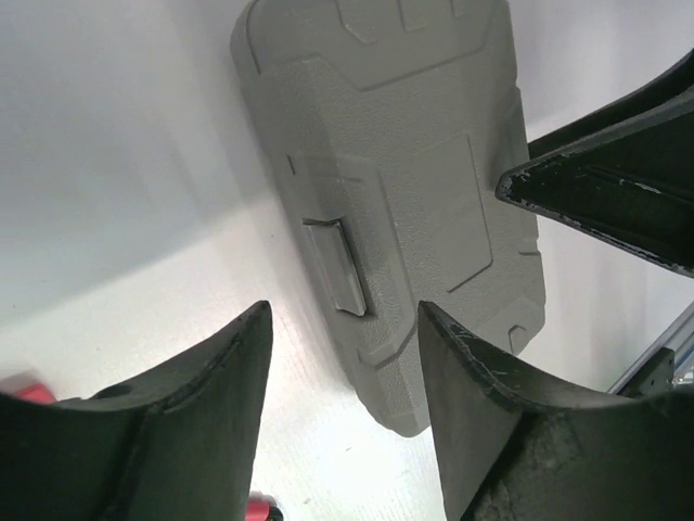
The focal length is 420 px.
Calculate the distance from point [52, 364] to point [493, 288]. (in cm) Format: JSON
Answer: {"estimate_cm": 19.1}
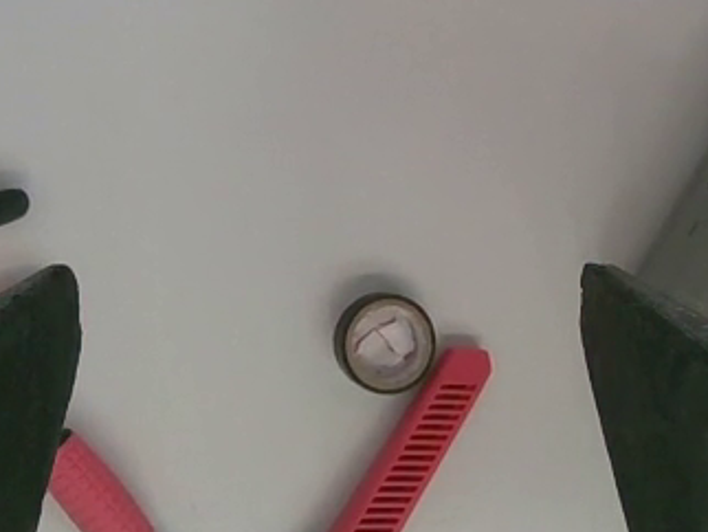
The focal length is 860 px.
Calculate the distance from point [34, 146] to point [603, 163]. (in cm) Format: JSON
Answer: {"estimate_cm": 25.6}
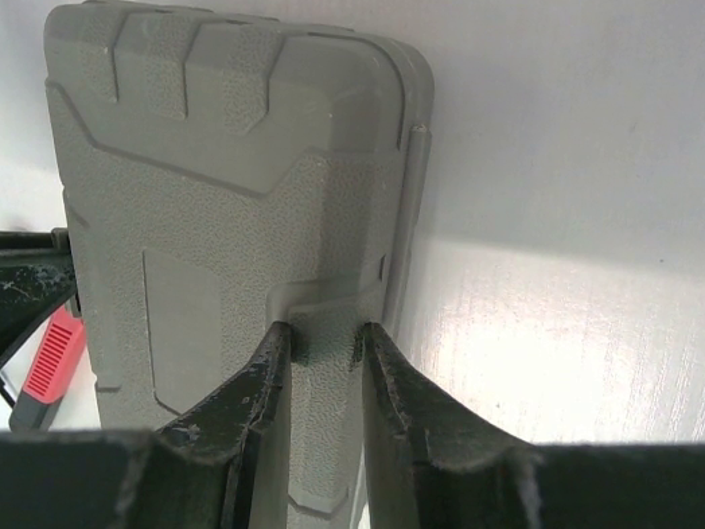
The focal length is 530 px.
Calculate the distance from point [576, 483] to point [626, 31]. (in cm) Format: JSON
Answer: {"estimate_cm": 12.6}
